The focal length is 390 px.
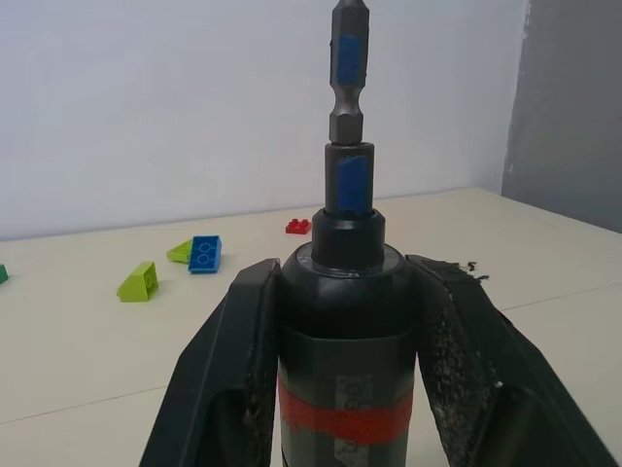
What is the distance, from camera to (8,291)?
1.371 ft

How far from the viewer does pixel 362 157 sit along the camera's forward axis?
0.080 metres

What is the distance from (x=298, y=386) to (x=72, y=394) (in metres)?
0.258

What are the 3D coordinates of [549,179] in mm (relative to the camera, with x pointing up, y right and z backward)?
(104, 437, -698)

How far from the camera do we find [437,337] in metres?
0.076

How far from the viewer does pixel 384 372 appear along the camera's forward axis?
0.269 feet

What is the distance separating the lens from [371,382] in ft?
0.269

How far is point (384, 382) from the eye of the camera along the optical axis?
0.083 metres

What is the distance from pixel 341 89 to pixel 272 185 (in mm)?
580

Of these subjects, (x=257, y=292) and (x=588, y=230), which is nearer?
(x=257, y=292)

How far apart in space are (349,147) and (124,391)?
268mm

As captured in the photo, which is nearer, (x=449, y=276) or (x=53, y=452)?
(x=449, y=276)

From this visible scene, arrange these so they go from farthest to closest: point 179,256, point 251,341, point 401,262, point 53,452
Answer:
1. point 179,256
2. point 53,452
3. point 401,262
4. point 251,341

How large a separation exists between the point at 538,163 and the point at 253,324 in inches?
31.32

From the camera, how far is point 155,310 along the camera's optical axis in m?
0.373

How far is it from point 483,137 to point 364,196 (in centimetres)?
76.8

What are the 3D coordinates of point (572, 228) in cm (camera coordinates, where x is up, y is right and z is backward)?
(1.2, 38.2, -55.6)

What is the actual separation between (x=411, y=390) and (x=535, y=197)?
768mm

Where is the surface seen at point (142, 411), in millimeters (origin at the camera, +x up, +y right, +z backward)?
(-116, -112, -252)

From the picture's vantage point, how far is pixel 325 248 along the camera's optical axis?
0.085m

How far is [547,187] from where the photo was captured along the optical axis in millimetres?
705

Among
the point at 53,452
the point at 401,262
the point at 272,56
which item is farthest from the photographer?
the point at 272,56
